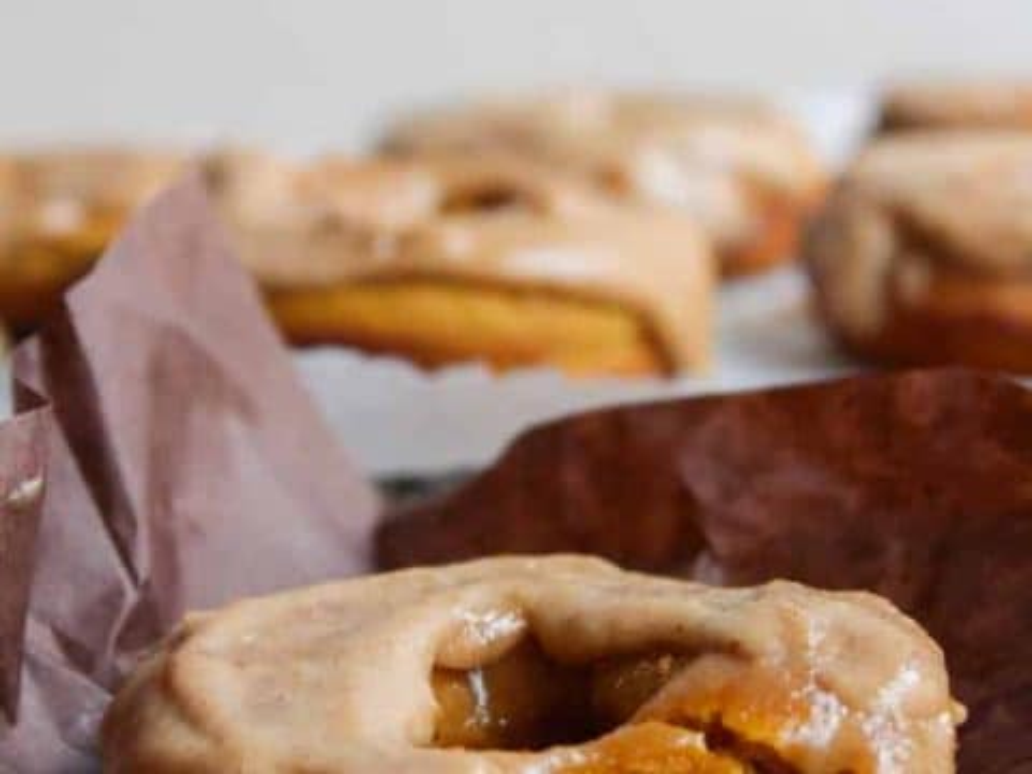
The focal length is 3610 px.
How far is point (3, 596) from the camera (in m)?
0.369
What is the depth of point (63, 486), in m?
0.396
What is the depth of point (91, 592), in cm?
39.2
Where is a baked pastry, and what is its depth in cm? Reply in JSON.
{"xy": [469, 263], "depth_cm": 55.0}
